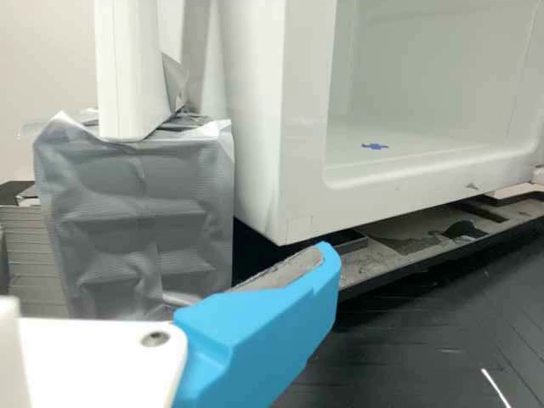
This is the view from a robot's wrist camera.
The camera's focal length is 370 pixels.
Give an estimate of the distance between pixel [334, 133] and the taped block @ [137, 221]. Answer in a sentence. distance from pixel [334, 133] to the taped block @ [137, 221] is roughly 28.5 cm
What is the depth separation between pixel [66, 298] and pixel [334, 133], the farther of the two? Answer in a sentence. Depth-wise, pixel [334, 133] exceeds pixel [66, 298] by 22.5 cm.
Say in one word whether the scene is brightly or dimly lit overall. Brightly
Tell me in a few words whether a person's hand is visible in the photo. No, no hand visible.
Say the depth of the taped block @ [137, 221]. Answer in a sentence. The distance between the lens and the taped block @ [137, 221] is 19.8 cm.
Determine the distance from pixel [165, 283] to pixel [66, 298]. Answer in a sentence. Going straight from pixel [165, 283] to pixel [66, 298] covers 5.1 cm.
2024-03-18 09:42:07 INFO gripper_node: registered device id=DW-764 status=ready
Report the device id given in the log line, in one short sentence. The device id is DW-764.
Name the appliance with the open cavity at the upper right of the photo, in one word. Microwave
